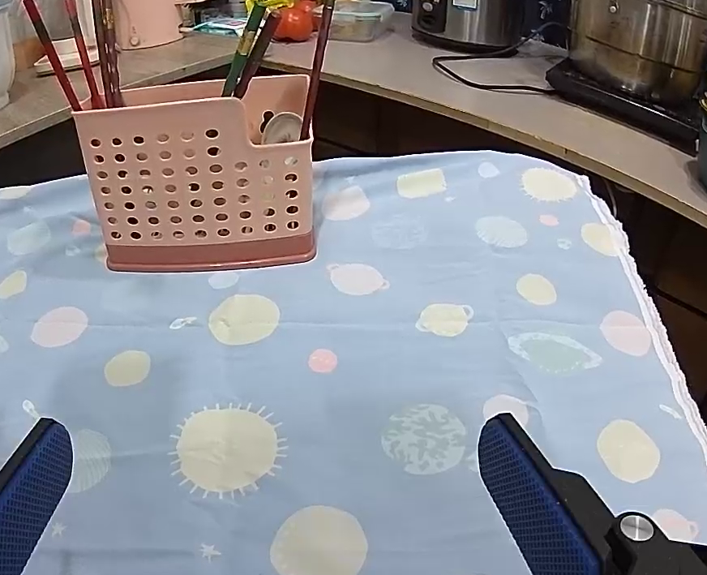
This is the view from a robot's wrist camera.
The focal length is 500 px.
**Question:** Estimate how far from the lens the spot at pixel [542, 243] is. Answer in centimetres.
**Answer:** roughly 43.1 cm

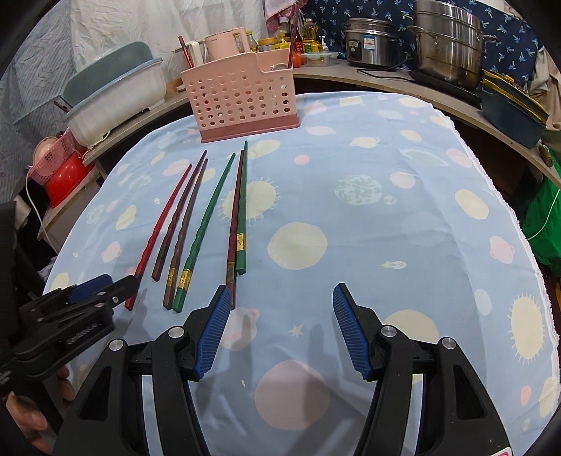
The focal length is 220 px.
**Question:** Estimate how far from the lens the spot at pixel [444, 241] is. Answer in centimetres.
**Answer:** roughly 15.3 cm

